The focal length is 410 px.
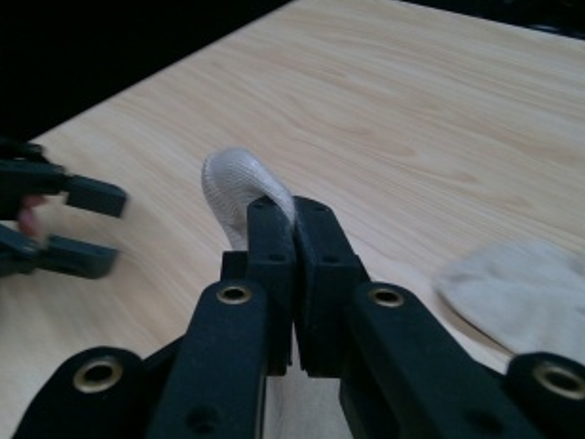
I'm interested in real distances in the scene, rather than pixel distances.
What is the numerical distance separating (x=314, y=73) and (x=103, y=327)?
311 mm

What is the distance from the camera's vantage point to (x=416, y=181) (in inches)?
12.24

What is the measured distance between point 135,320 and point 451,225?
0.211 meters

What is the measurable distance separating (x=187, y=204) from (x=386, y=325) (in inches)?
10.37

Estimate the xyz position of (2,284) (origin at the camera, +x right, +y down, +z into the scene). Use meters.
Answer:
(-0.202, 0.045, 0.268)

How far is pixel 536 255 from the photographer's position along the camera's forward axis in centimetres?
26.1

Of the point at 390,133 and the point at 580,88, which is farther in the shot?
the point at 580,88

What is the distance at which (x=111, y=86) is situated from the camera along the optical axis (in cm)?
50.2

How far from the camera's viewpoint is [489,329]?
23.0 cm

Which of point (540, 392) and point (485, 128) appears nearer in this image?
point (540, 392)

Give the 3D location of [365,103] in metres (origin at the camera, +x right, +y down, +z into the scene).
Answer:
(0.065, -0.104, 0.379)

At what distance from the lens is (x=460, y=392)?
55 mm

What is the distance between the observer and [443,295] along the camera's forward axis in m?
0.246

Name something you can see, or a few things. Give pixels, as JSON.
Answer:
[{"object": "cloth", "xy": [236, 190]}]

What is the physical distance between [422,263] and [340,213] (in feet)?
0.208

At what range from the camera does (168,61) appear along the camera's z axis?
0.534 meters

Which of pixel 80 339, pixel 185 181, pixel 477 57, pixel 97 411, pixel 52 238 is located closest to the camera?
pixel 97 411

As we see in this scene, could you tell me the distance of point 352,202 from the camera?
0.301 meters
